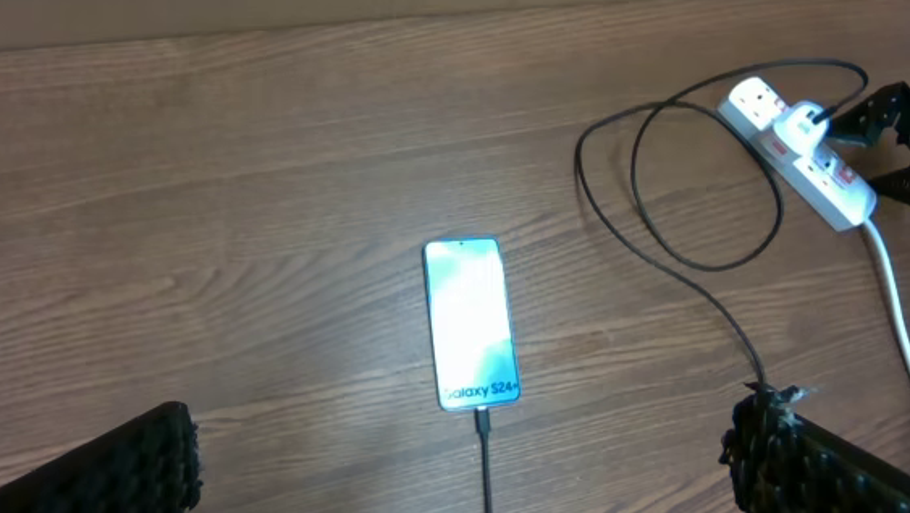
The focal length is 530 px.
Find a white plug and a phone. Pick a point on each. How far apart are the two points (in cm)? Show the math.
White plug: pixel (779, 128), depth ≈ 56.8 cm
Phone: pixel (467, 300), depth ≈ 50.0 cm
Offset across the image ≈ 38.6 cm
Depth offset = 56.8 − 50.0 = 6.8 cm
Straight-line distance = √(offset across the image² + depth offset²) = √(38.6² + 6.8²) = 39.2 cm
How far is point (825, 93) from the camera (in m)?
0.666
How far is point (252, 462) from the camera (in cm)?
43.5
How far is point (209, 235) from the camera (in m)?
0.484
